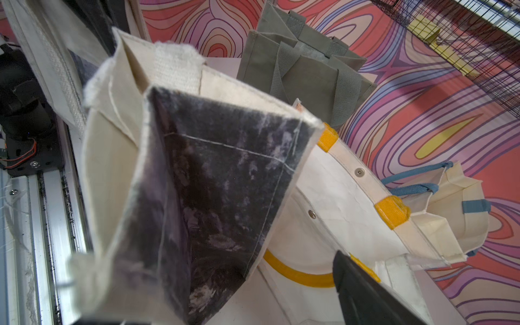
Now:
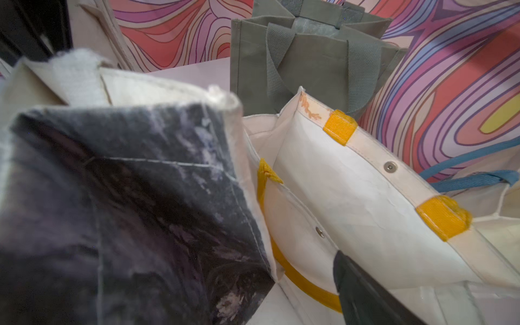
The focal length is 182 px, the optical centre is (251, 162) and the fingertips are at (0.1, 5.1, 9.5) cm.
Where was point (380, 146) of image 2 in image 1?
[353, 155]
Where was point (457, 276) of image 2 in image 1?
[397, 253]
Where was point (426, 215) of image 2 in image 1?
[381, 210]
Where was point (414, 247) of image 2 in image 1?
[370, 235]
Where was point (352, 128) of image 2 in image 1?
[335, 138]
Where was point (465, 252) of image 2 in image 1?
[404, 236]
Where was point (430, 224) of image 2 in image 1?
[383, 217]
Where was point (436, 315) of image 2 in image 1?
[385, 280]
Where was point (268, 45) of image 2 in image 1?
[278, 59]
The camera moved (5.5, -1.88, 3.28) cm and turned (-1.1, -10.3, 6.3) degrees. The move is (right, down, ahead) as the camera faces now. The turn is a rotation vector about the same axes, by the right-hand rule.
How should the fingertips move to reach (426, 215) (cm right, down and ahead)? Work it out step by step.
Match in image 1: (381, 210)
Lens distortion: small
With the camera's turn undone = (381, 210) rotated by (1.1, 10.3, -6.3) degrees = (443, 195)
Shift in y = 195 − 215 = -20 px
Pixels from centre = 195 − 162 = 33 px
Depth = (focal length × move down − pixels from centre × move ahead) ÷ shift = (182 × (-1.88) − 33 × 3.28) ÷ (-20) = (-342.16 − 108.24) ÷ (-20) = -450.4 ÷ (-20) = 22.5 cm
Right of the camera ≈ 21.8 cm
Down from the camera ≈ 6.2 cm
From the fingertips = (right, down, depth) − fingertips = (21.8, 6.2, 22.5) − (0.1, 5.1, 9.5) = (21.7, 1.1, 13.0) cm
If I closed now, would that point be between the fingertips? no
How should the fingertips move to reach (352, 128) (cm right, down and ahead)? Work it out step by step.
Match in image 1: (335, 138)
Lens distortion: small
With the camera's turn undone = (335, 138) rotated by (1.1, 10.3, -6.3) degrees = (375, 120)
Shift in x = 375 − 352 = 23 px
Pixels from centre = 375 − 251 = 124 px
Depth = (focal length × move right − pixels from centre × move ahead) ÷ shift = (182 × 5.5 − 124 × 3.28) ÷ 23 = (1001 − 406.72) ÷ 23 = 594.28 ÷ 23 = 25.8 cm
Right of the camera ≈ 14.4 cm
Down from the camera ≈ -4.5 cm
From the fingertips = (right, down, depth) − fingertips = (14.4, -4.5, 25.8) − (0.1, 5.1, 9.5) = (14.3, -9.6, 16.3) cm
If I closed now, would that point be between the fingertips? no
